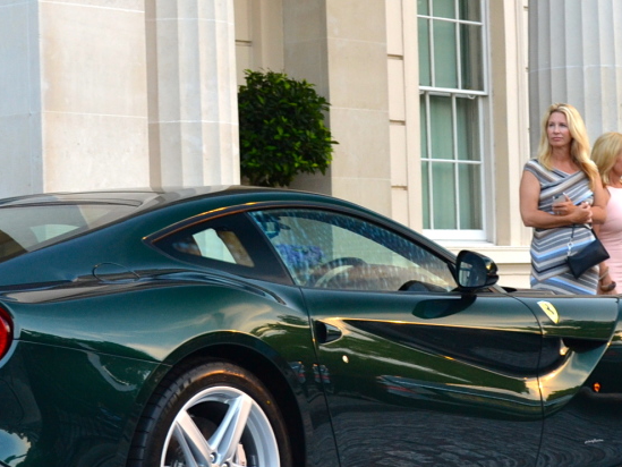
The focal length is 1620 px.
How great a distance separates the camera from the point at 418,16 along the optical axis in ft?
54.0

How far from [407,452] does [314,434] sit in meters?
0.50

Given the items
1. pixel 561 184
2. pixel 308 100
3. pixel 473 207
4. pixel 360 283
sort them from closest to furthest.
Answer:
pixel 360 283, pixel 561 184, pixel 308 100, pixel 473 207

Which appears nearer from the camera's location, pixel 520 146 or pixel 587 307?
pixel 587 307

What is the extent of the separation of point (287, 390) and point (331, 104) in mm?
9784

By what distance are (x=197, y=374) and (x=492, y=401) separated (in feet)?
4.99

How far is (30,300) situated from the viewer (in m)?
4.78

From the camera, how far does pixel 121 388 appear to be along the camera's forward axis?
4.82 m

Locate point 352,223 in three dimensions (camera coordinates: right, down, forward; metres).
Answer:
(0.16, -0.04, 6.05)

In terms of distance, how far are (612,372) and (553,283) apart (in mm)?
1664

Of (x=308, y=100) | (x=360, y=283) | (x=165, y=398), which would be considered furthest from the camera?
(x=308, y=100)

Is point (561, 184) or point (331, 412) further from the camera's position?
point (561, 184)

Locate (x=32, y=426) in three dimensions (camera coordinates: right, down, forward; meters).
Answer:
(-0.80, 0.56, 4.66)

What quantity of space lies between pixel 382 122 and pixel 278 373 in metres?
10.3

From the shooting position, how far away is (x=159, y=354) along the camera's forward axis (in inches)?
193

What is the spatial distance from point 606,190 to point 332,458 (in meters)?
3.60

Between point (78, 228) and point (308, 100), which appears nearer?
point (78, 228)

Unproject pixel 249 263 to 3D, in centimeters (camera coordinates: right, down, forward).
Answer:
(-21, 10, 552)

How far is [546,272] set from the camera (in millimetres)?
8517

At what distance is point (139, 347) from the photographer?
16.0 feet

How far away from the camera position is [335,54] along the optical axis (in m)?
15.1

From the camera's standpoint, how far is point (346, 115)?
15091 mm

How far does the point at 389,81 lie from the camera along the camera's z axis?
1587 cm
